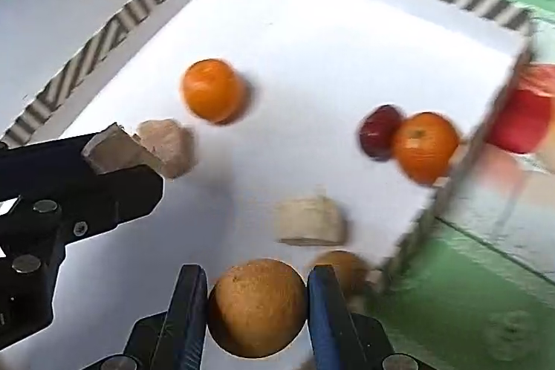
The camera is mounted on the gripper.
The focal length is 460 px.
- Does a push to the left in the image carry the dark date-like fruit at (378, 127) toward or away from the round brown fruit at (258, 302)?
(a) away from
(b) toward
- (b) toward
- Picture this frame reflected across its vertical center line. On which side of the round brown fruit at (258, 302), right or left, does the dark date-like fruit at (378, 127) land?
(a) left
(b) right
- (a) left
- Towing the round brown fruit at (258, 302) and the orange at (213, 90) away from the lens together, is the orange at (213, 90) the trailing one?
(a) no
(b) yes
- (a) no
- If someone viewed this photo upside down, would the orange at (213, 90) look higher than the round brown fruit at (258, 302) to them?
(a) yes
(b) no
- (b) no
- If a point cloud filter discards everything beyond a cutoff distance, which of the dark date-like fruit at (378, 127) or the round brown fruit at (258, 302) could survive while the other is cut?
(a) the round brown fruit
(b) the dark date-like fruit
- (a) the round brown fruit
